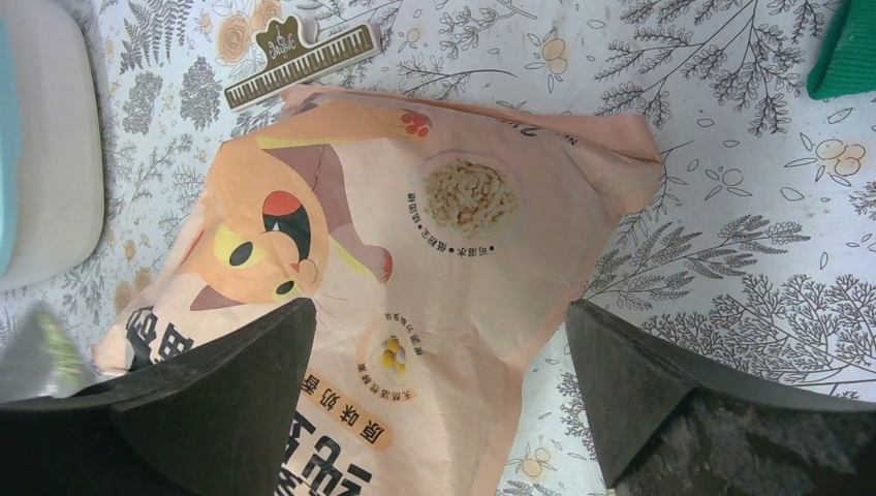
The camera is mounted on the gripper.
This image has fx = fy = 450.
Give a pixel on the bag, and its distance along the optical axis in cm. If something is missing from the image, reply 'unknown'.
<414, 300>, 18.2 cm

